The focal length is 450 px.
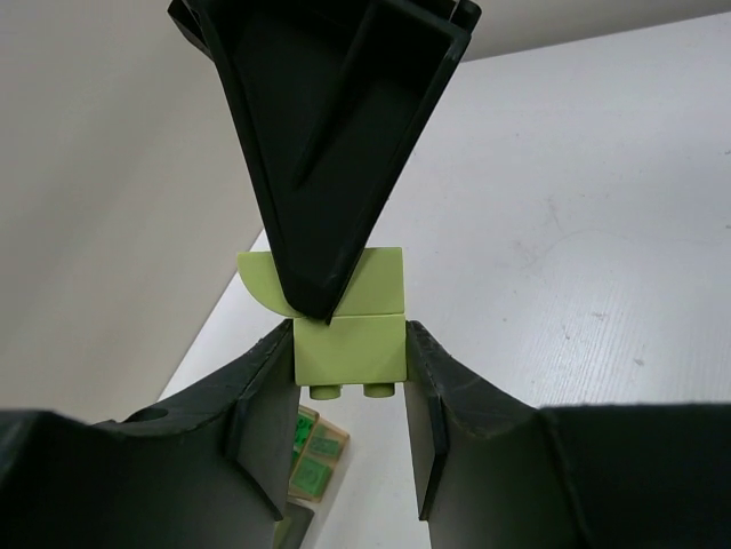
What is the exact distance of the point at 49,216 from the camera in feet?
1.704

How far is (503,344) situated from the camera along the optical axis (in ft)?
1.436

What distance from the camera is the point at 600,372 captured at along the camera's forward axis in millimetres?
381

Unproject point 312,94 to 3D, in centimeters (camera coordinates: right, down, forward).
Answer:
(-1.5, -4.8, 11.4)

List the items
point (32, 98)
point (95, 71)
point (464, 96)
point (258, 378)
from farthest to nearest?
point (464, 96) > point (95, 71) > point (32, 98) > point (258, 378)

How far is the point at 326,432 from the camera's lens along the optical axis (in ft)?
1.423

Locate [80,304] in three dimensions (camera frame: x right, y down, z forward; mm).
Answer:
(-364, 30, 560)

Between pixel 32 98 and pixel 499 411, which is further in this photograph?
pixel 32 98

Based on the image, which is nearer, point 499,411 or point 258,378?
point 499,411

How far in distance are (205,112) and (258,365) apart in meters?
0.641

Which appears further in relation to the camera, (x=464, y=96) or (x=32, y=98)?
(x=464, y=96)

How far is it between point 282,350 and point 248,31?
82 millimetres

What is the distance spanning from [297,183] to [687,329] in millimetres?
382

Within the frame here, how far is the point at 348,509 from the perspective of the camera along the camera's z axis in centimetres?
42.6

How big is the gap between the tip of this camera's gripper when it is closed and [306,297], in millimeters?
33

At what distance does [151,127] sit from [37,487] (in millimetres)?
654

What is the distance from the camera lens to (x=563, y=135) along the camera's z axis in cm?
54.4

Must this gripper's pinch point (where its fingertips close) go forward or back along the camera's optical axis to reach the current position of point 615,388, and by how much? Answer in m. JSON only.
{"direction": "forward", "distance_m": 0.220}

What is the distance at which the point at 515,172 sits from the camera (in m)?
0.550

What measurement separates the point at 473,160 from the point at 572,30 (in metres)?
0.266

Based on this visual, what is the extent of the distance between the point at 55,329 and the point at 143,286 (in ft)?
0.380

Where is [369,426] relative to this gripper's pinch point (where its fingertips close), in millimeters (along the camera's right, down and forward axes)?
(7, 134, 313)

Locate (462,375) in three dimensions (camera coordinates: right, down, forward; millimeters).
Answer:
(20, 20, 95)

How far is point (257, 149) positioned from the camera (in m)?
0.114

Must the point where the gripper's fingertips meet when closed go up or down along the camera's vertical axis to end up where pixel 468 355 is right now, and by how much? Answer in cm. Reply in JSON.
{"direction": "down", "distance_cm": 5.8}

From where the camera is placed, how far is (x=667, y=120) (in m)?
0.482

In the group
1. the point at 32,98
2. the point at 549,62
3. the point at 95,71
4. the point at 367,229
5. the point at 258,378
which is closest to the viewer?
the point at 258,378
